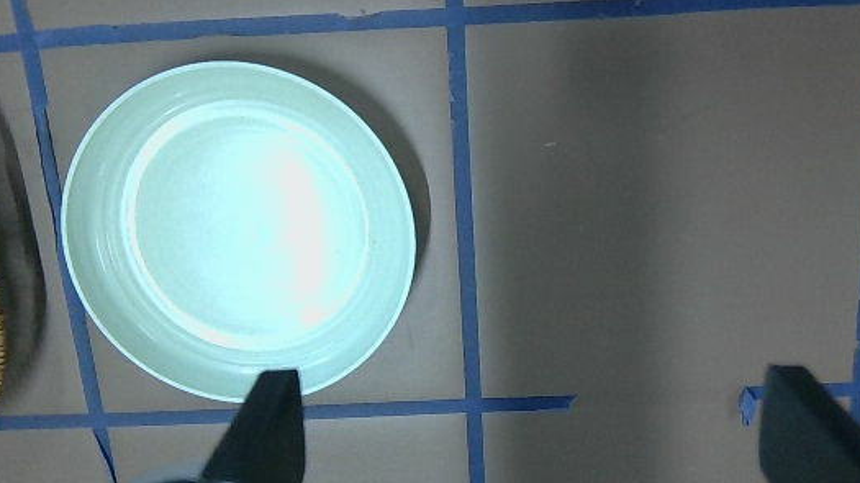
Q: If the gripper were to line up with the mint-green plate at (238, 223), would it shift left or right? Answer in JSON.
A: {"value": "left"}
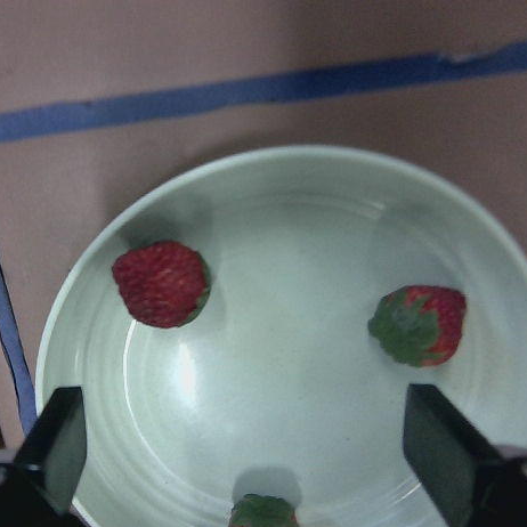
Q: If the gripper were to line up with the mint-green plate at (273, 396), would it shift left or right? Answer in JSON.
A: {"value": "right"}
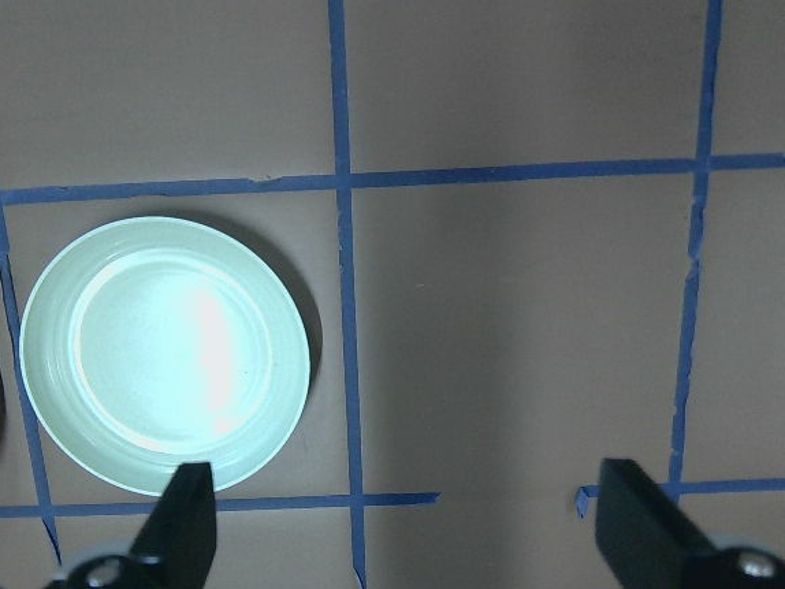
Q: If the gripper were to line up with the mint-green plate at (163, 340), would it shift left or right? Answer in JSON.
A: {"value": "left"}
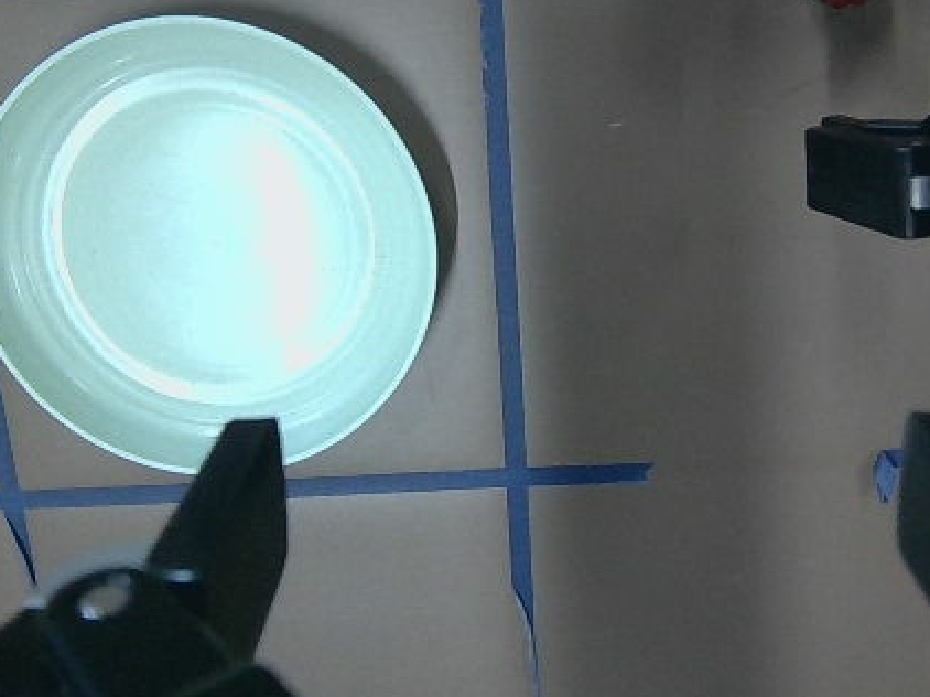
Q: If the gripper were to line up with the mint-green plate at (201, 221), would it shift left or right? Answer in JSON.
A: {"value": "left"}
